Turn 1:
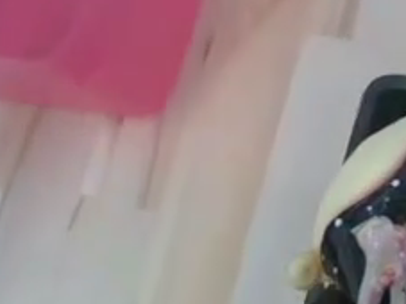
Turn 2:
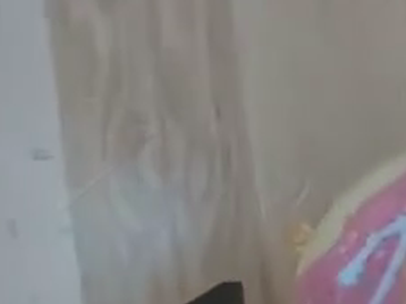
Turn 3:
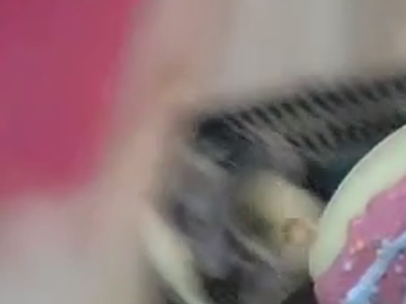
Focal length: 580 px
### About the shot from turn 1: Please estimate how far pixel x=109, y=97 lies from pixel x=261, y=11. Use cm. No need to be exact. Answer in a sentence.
Going straight from pixel x=109, y=97 to pixel x=261, y=11 covers 8cm.

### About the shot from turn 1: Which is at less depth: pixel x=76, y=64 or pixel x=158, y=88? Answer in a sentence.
Of pixel x=158, y=88 and pixel x=76, y=64, the one nearer the lens is pixel x=76, y=64.

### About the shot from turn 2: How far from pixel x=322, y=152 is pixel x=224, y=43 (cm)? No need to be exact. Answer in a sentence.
Pixel x=224, y=43 and pixel x=322, y=152 sit about 4cm from each other.

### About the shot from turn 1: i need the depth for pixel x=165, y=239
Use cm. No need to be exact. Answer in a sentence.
In camera coordinates, pixel x=165, y=239 has a depth of 25cm.

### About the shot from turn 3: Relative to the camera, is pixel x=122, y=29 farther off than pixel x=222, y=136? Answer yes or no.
Yes

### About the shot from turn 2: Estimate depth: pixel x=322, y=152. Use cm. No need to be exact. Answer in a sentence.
The distance between the lens and pixel x=322, y=152 is 14cm.

